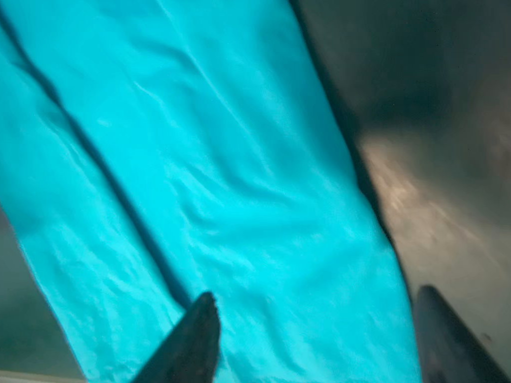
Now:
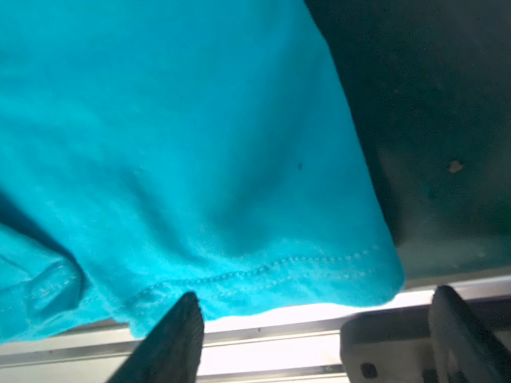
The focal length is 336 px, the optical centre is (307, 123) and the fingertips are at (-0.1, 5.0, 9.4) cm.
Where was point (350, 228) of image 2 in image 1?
[402, 372]
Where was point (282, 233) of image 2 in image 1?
[355, 363]
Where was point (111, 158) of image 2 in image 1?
[254, 288]
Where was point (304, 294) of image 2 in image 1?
out of view
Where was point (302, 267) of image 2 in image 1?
out of view
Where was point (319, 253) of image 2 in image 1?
out of view
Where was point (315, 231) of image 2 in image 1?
[378, 368]
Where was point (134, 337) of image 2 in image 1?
out of view
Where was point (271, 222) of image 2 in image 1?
[349, 354]
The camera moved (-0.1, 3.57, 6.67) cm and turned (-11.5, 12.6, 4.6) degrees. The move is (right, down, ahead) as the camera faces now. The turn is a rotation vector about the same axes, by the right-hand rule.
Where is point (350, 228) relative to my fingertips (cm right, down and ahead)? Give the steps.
Match in image 1: (402, 372)
Lens distortion: small, but non-square pixels can throw off triangulation
Depth ≈ 10.0 cm
Right of the camera ≈ 1.3 cm
Down from the camera ≈ 2.9 cm
From the fingertips = (right, down, depth) − fingertips = (1.3, 2.9, 10.0) − (-0.1, 5.0, 9.4) = (1.4, -2.1, 0.6) cm
If I closed now, would that point be between the fingertips? maybe
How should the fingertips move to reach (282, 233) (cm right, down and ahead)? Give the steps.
Match in image 1: (355, 363)
Lens distortion: small, but non-square pixels can throw off triangulation
Depth ≈ 10.3 cm
Right of the camera ≈ -0.8 cm
Down from the camera ≈ 3.2 cm
From the fingertips = (right, down, depth) − fingertips = (-0.8, 3.2, 10.3) − (-0.1, 5.0, 9.4) = (-0.7, -1.8, 0.9) cm
If I closed now, would that point be between the fingertips? no
